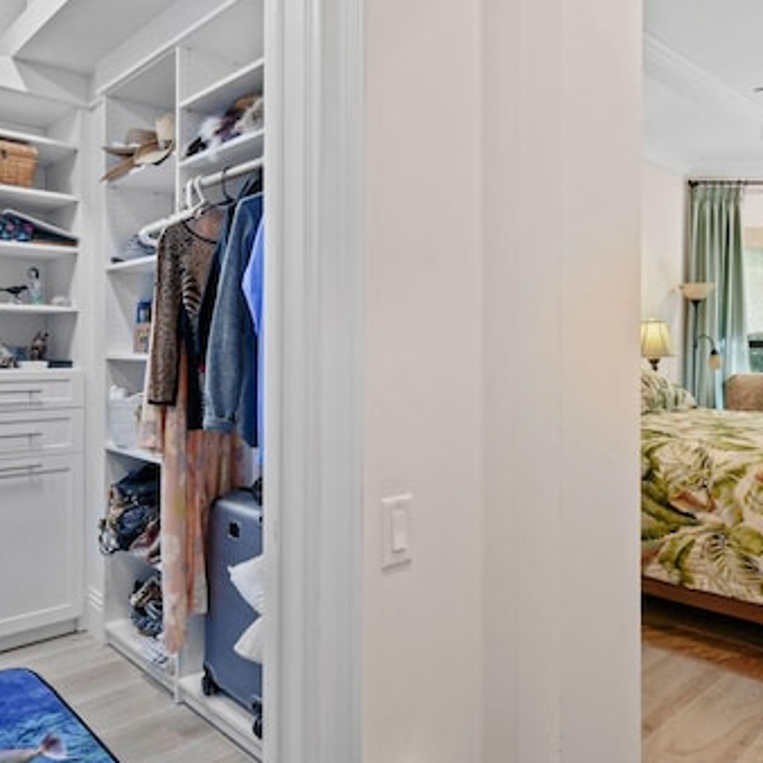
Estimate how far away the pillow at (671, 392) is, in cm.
437.5
